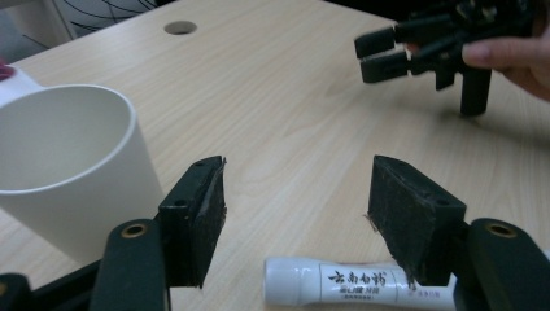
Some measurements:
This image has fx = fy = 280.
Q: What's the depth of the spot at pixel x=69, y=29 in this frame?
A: Maybe 133.0 cm.
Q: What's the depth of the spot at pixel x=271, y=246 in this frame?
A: Maybe 19.9 cm.
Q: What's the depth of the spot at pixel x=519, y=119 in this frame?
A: Maybe 32.2 cm.
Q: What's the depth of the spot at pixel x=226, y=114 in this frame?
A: Maybe 29.5 cm.
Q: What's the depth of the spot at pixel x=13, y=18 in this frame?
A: Maybe 151.7 cm.
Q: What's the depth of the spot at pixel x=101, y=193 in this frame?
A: Maybe 13.1 cm.
